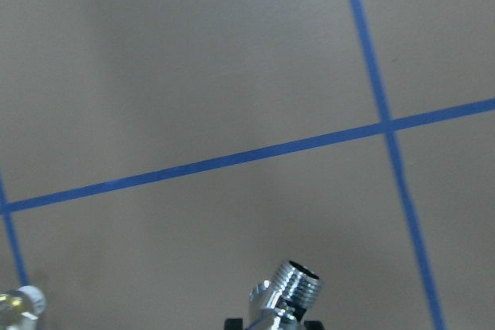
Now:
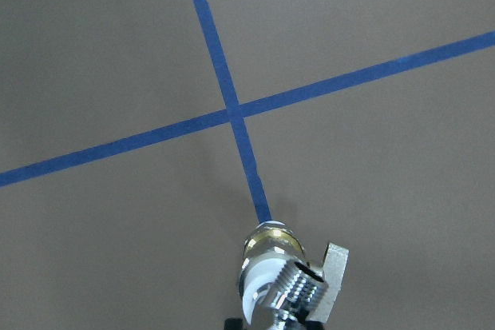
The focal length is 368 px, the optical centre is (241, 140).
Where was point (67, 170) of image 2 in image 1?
out of view
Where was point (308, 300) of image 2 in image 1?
moved
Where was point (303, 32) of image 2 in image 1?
[61, 154]
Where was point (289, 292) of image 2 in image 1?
moved
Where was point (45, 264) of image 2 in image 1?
out of view
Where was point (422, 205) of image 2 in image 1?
[138, 284]
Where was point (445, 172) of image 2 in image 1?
[154, 261]
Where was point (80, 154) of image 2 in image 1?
out of view
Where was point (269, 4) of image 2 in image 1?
[39, 133]
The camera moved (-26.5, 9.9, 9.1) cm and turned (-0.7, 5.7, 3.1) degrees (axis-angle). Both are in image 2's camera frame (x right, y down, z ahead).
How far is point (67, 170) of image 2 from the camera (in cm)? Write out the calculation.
In image 1: out of view, so can't triangulate
Depth ≈ 27.9 cm
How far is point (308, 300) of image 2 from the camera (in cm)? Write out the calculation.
In image 1: it moved, so can't triangulate
Depth ≈ 13.1 cm
